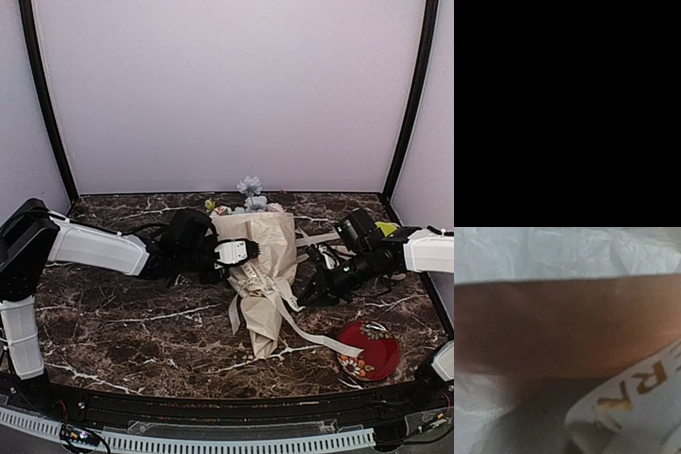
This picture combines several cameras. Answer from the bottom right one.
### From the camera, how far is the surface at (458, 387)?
101 mm

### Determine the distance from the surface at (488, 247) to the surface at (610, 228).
44 mm

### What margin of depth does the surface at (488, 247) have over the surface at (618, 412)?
48 mm

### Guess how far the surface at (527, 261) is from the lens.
109 mm

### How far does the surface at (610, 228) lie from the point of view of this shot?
107 mm

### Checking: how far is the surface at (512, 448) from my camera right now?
106 mm

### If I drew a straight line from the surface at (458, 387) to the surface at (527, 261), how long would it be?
49 mm

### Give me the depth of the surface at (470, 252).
105 mm

